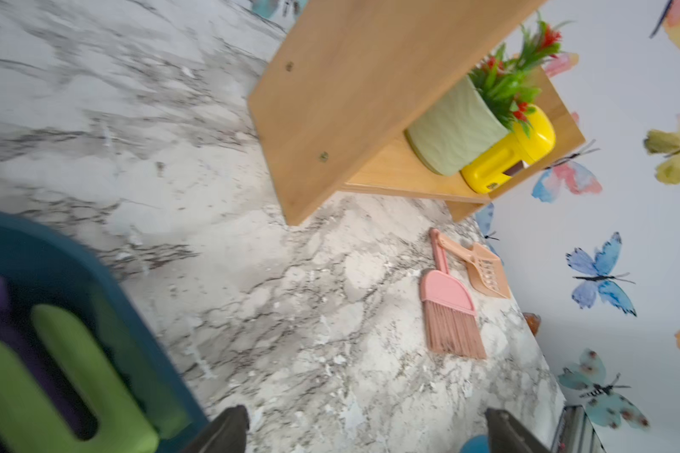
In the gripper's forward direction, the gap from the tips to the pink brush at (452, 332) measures 23.9 cm.
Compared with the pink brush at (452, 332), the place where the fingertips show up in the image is lower.
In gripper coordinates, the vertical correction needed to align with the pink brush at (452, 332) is 16.6 cm down.
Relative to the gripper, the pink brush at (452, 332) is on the right.
